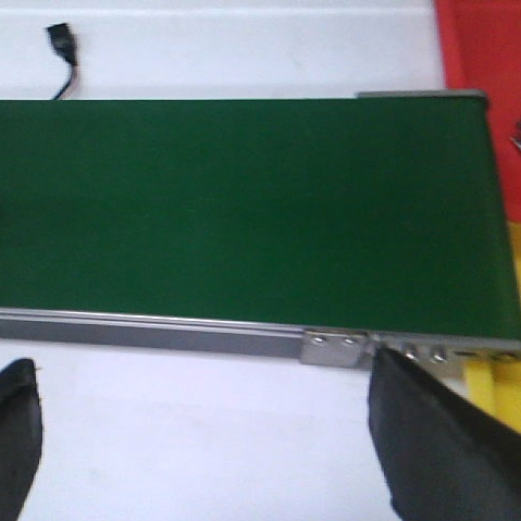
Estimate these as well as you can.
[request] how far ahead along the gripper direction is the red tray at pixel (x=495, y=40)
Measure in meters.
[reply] 0.365 meters
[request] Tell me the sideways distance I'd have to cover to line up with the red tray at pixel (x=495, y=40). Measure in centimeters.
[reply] right 22.9 centimeters
